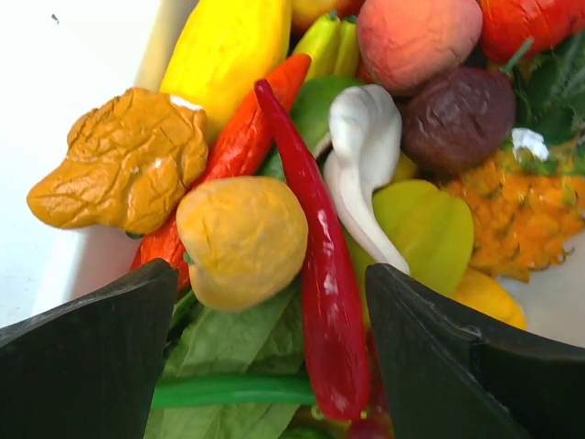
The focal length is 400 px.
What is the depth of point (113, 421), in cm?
9.4
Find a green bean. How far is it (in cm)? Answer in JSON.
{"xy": [229, 389], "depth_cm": 19.4}
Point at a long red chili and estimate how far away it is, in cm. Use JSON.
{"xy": [321, 274], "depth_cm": 19.0}
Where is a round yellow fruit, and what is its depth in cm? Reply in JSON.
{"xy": [243, 238], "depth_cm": 15.5}
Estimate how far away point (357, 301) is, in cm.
18.9
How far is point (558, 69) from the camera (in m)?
0.221
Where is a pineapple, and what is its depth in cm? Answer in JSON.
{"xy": [526, 206], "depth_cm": 22.5}
